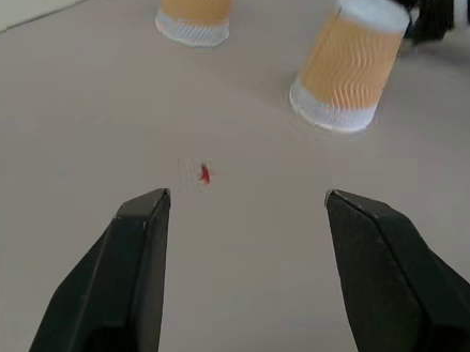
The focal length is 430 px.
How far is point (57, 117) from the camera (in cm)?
28.4
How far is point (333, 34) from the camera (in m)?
0.30
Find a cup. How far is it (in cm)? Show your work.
Position in the image: (336, 89)
Endpoints: (313, 47), (387, 75)
Apparent span = √((387 - 313)² + (75 - 47)²) = 79 px
True span ≈ 5.8 cm
Distance = focal length · true span / apparent span = 430 · 5.8 / 79 = 31.6 cm
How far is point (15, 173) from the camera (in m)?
0.25
